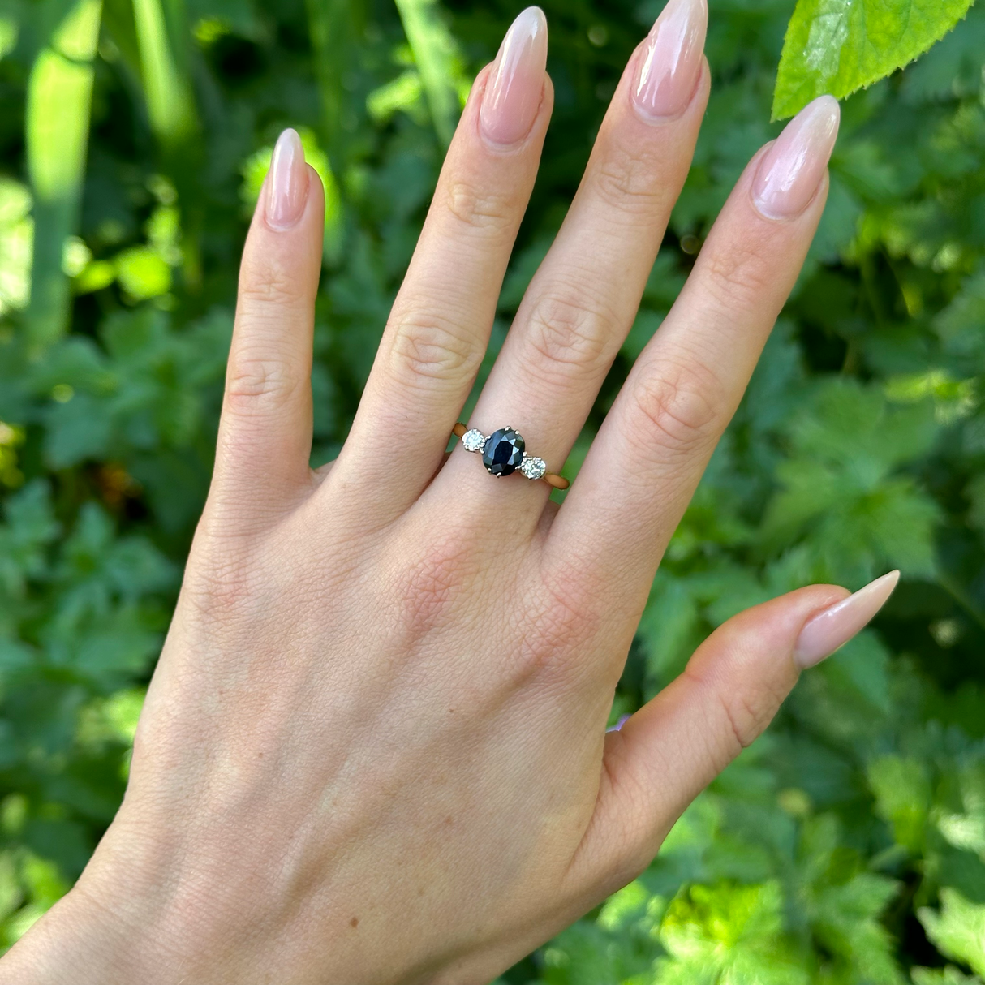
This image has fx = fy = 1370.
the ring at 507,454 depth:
20.5 centimetres.
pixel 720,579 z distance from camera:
25.2 centimetres.
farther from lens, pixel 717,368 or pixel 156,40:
Pixel 156,40.
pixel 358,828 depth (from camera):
20.8 centimetres.
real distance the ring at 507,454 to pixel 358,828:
6.1 centimetres.
